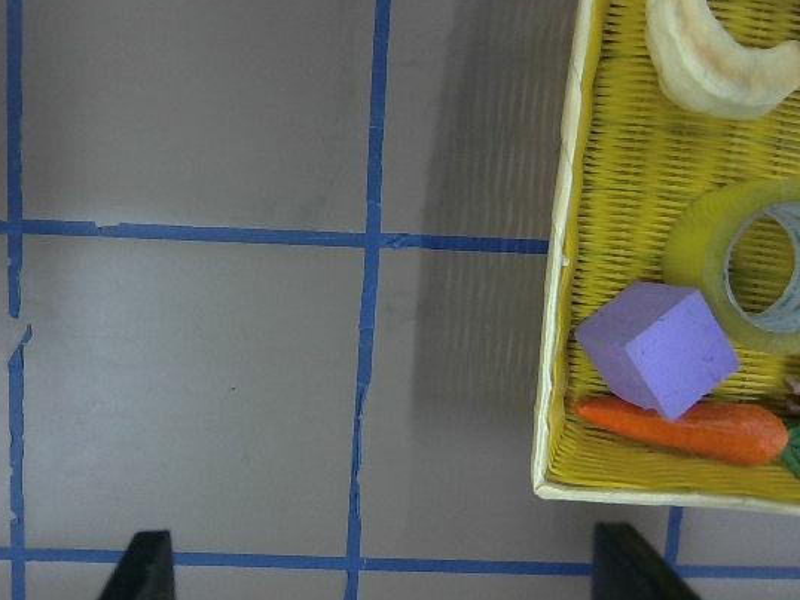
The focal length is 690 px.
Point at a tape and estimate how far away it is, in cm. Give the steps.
Location: (708, 229)
Opposite edges: (731, 184), (731, 337)
Size in the image = 337 − 184 = 153 px
Physical size ≈ 9.9 cm
Depth = focal length × physical size / size in the image = 690 × 9.9 / 153 = 44.6 cm
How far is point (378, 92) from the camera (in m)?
0.463
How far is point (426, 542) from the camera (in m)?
0.504
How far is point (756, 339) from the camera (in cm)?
43.3
